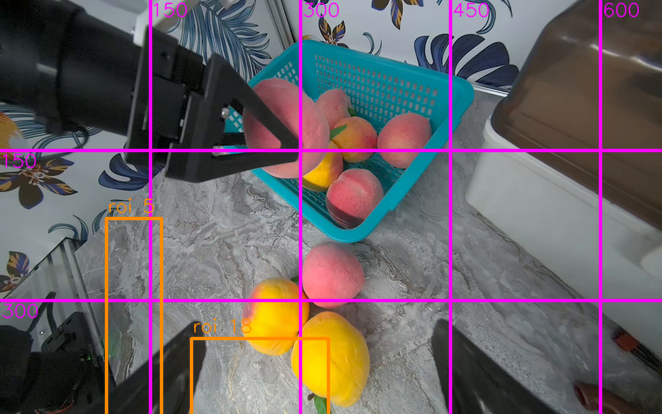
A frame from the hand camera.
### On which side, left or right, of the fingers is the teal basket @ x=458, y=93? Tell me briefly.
Right!

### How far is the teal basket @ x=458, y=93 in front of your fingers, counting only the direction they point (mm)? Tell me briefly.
264 millimetres forward.

